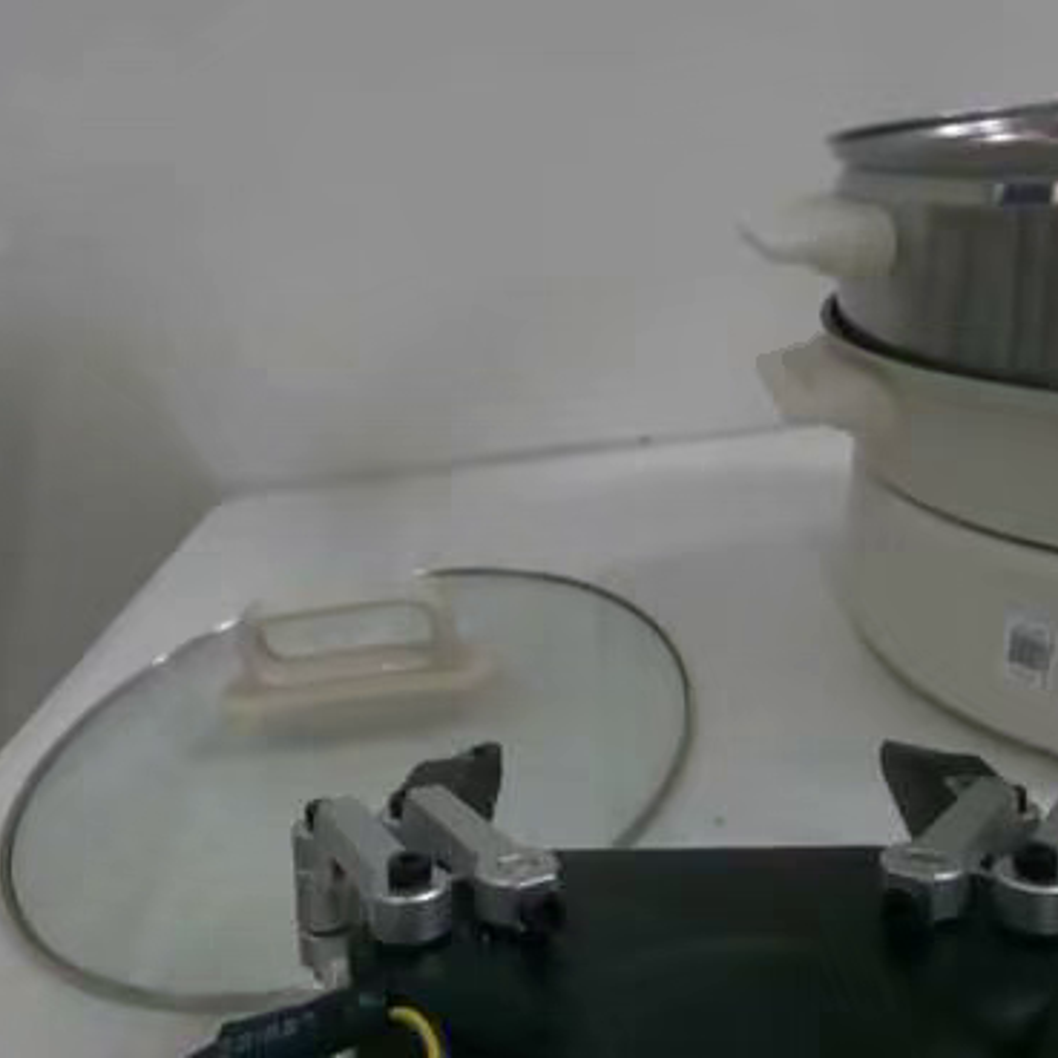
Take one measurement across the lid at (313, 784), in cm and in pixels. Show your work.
True span ≈ 28.5 cm
Edge pixels: (15, 921), (658, 626)
Span in pixels = sqrt((658 - 15)^2 + (921 - 626)^2) = 707 px
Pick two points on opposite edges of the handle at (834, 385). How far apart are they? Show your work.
True span ≈ 2.8 cm
Edge pixels: (806, 420), (853, 362)
Span in pixels = sqrt((853 - 806)^2 + (420 - 362)^2) = 75 px
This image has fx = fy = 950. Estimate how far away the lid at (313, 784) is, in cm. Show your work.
Depth = focal length * true span / span in pixels = 950 * 28.5 / 707 = 38.3 cm
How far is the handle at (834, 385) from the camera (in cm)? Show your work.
Depth = focal length * true span / span in pixels = 950 * 2.8 / 75 = 35.5 cm
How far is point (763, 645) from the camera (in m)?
0.453
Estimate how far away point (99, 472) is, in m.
0.700
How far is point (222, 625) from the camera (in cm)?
52.2
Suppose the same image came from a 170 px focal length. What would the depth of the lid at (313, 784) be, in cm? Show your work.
Depth = focal length * true span / span in pixels = 170 * 28.5 / 707 = 6.9 cm
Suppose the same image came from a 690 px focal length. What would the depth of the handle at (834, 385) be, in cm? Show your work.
Depth = focal length * true span / span in pixels = 690 * 2.8 / 75 = 25.8 cm
